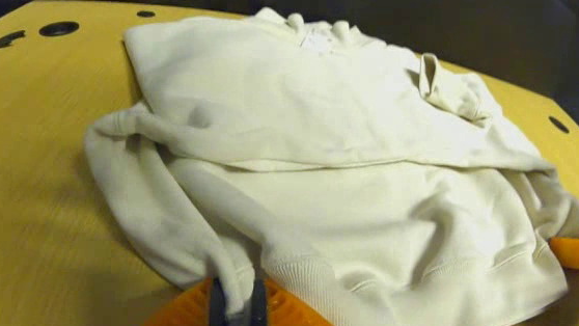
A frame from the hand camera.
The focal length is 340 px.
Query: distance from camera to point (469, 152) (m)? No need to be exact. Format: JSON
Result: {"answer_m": 0.27}
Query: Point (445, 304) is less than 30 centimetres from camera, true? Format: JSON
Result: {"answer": true}
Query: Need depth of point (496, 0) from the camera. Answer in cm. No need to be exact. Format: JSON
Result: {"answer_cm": 40}
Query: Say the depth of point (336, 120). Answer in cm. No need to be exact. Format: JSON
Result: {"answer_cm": 25}
